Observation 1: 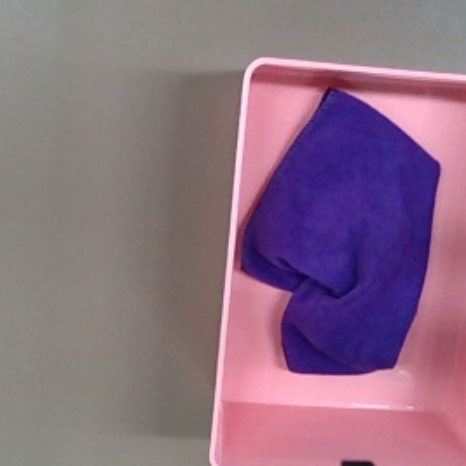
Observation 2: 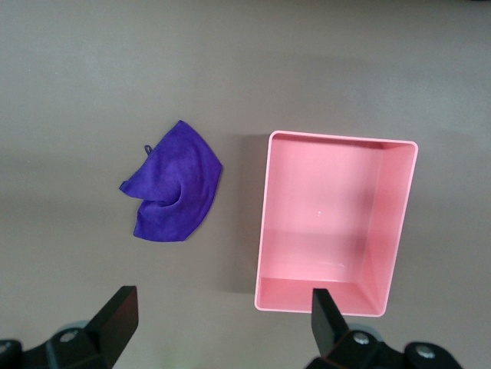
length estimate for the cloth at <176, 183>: 23.8 centimetres
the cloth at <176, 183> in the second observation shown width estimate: 15.7 centimetres
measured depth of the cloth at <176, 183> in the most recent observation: 56.3 centimetres
